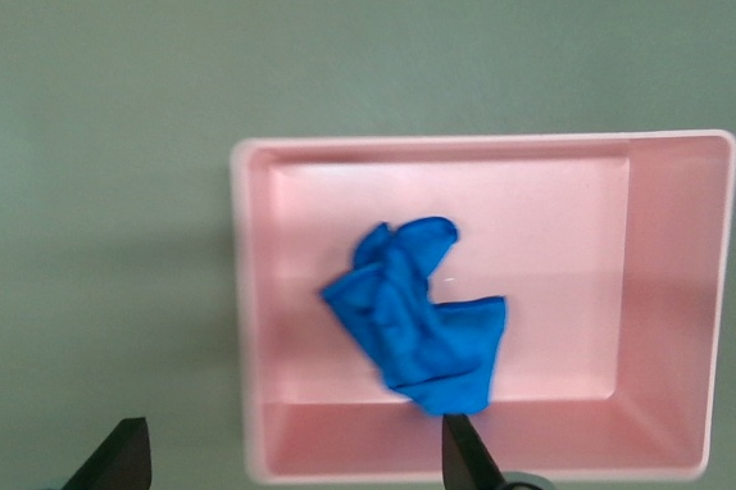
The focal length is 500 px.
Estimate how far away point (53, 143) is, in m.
0.41
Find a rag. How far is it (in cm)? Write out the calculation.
Pixel: (418, 316)
Opposite edges: (368, 233), (489, 400)
Size in pixels = sqrt((489 - 368)^2 + (400 - 233)^2) = 206 px
Physical size ≈ 17.2 cm
Depth = focal length * physical size / size in pixels = 500 * 17.2 / 206 = 41.7 cm
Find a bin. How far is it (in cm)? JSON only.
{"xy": [672, 305], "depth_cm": 36.1}
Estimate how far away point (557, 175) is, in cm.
40.5
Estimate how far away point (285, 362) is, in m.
0.44
